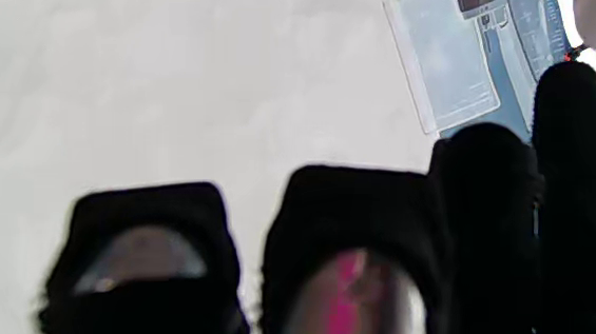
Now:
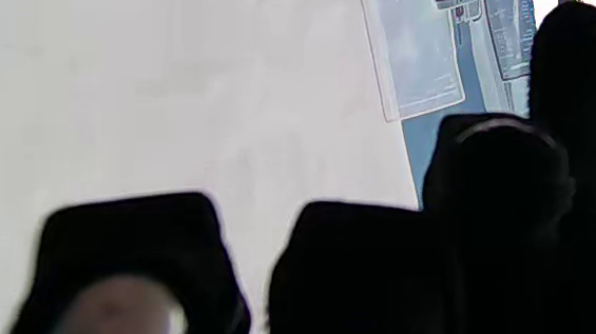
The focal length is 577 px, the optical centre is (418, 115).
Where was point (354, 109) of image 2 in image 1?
[392, 124]
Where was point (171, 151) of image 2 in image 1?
[222, 180]
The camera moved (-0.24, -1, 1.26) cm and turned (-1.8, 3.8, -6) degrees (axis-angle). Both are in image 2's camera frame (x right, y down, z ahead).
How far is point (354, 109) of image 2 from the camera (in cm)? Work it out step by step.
Same point in image 1: (392, 124)
Lens distortion: small
With the camera's turn undone = (392, 124) rotated by (1.8, -3.8, 6) degrees = (354, 101)
Disparity in y = 101 - 109 = -8 px, too small to triangulate
Depth by eye ~ 81.1 cm
